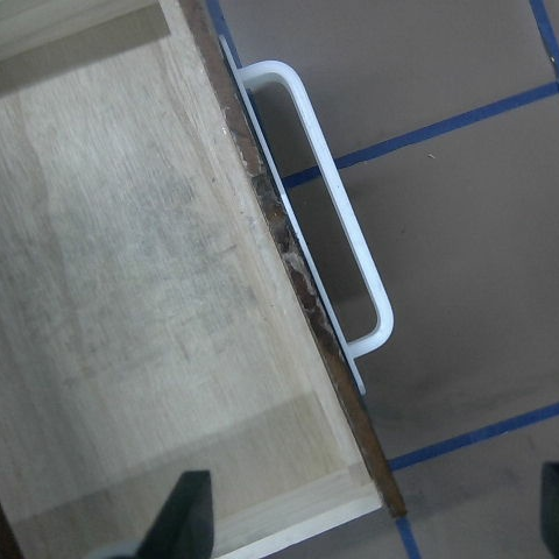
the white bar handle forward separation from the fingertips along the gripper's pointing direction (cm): 14.8
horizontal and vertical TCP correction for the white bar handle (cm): left 5.4 / up 15.7
